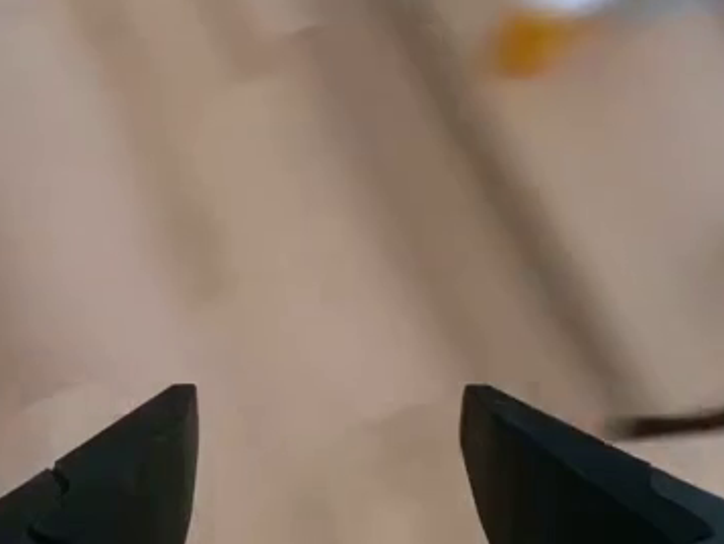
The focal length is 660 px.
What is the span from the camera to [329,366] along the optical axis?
1.305 ft

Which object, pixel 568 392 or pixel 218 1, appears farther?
pixel 218 1

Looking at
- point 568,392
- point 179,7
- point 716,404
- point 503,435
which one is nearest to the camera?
point 503,435

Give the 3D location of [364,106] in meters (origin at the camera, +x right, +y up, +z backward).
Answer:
(0.000, 0.114, -0.464)

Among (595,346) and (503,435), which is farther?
(595,346)

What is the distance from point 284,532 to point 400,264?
0.584 ft

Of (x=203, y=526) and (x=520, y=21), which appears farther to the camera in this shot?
(x=520, y=21)

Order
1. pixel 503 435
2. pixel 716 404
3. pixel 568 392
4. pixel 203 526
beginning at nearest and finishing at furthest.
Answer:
pixel 503 435, pixel 203 526, pixel 716 404, pixel 568 392

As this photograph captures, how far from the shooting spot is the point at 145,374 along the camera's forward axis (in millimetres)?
373

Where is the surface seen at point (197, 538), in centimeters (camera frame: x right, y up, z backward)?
(-9.1, -14.8, -35.0)

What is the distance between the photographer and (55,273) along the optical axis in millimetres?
382

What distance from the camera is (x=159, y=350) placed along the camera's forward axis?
0.379 meters

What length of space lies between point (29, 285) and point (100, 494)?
357 millimetres

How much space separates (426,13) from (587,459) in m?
0.413

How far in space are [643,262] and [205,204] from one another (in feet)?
0.877

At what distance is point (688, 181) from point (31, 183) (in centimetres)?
41.1

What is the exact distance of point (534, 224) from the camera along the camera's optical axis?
45.8cm

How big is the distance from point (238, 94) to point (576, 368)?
0.932 feet

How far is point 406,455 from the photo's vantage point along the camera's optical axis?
390 mm

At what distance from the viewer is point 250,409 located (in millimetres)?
380

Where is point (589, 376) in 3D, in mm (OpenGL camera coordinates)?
(140, -66, -430)

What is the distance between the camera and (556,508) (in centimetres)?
8.0

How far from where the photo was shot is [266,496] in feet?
1.198
